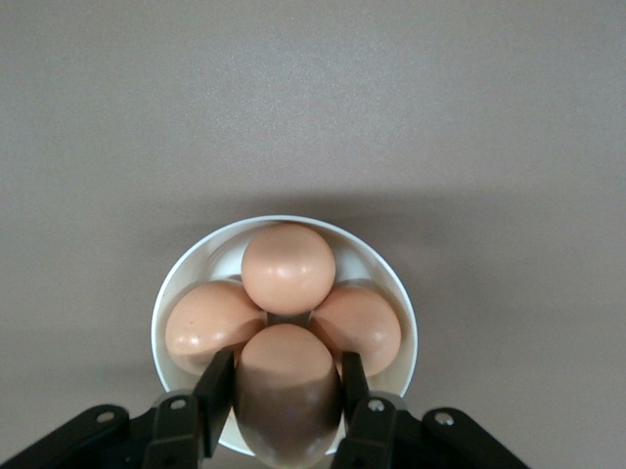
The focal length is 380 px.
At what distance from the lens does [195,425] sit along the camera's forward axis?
107 millimetres

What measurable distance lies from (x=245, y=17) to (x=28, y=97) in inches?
4.70

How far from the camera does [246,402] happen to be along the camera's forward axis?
0.136 metres

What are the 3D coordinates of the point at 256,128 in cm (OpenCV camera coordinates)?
(-3.0, -5.5, 19.5)

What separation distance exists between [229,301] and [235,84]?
0.108 m

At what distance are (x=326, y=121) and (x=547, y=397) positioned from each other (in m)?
0.204

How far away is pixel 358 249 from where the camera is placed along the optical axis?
174 millimetres

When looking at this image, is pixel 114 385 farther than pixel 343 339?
Yes

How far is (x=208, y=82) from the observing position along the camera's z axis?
191 millimetres

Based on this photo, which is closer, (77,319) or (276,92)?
(276,92)

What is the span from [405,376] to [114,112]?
7.65 inches

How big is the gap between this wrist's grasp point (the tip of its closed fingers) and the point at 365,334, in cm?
3.7

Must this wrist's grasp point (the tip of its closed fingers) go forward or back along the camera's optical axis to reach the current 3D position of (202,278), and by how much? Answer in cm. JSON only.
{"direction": "forward", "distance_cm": 2.7}

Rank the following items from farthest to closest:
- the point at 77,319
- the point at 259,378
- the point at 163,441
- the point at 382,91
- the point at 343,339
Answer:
1. the point at 77,319
2. the point at 382,91
3. the point at 343,339
4. the point at 259,378
5. the point at 163,441

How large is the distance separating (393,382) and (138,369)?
5.91 inches

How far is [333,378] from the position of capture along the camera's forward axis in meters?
0.142

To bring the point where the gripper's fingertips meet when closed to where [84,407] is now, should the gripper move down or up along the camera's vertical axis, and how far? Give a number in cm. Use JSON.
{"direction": "down", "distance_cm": 4.6}

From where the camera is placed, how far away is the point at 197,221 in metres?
0.205

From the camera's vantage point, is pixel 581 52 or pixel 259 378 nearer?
pixel 259 378

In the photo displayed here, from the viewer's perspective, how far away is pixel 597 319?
0.693 feet

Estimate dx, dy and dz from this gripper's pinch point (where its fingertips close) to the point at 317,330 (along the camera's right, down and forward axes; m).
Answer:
(0.012, -0.017, 0.008)

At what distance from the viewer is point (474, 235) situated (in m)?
0.203

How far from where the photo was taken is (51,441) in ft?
0.323

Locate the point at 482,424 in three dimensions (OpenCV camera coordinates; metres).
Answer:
(0.101, 0.114, 0.226)

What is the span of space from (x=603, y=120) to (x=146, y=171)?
238 mm

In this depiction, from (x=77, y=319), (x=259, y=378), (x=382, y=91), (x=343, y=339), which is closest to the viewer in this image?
(x=259, y=378)

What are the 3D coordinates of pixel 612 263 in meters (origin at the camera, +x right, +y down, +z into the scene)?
(0.163, 0.015, 0.205)
